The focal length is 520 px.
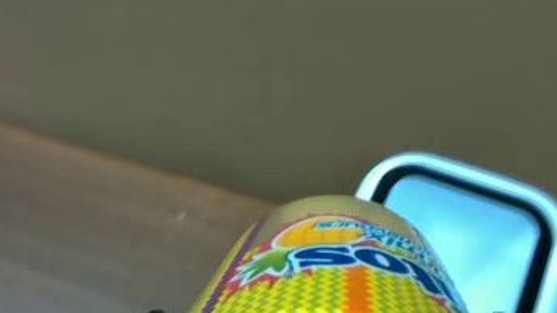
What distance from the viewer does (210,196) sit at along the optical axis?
0.35m

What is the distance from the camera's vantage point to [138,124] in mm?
379

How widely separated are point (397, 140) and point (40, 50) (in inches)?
10.16

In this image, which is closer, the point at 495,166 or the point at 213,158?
the point at 495,166

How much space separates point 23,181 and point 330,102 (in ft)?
0.74

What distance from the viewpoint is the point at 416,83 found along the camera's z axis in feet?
0.86

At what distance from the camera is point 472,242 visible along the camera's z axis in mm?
203

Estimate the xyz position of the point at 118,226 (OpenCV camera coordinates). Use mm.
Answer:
(-99, 44, 335)

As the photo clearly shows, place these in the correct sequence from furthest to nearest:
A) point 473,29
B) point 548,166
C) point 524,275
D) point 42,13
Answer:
point 42,13
point 548,166
point 473,29
point 524,275

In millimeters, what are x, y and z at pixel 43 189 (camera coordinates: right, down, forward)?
(-158, 22, 367)

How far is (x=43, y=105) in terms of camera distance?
41.6 centimetres

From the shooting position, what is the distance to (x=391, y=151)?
0.973ft

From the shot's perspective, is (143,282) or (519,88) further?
(143,282)

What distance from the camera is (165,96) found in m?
0.35

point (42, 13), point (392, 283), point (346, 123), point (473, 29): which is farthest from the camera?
point (42, 13)

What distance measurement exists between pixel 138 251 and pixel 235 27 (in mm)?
144

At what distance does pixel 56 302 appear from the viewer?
0.29m

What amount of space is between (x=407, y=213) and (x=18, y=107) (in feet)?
1.14

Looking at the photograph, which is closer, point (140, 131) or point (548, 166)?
point (548, 166)

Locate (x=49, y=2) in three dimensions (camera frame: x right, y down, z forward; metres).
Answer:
(-0.146, -0.099, 0.343)

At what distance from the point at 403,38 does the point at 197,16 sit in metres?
0.12

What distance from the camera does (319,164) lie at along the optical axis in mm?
327

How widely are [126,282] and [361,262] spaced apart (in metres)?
0.25
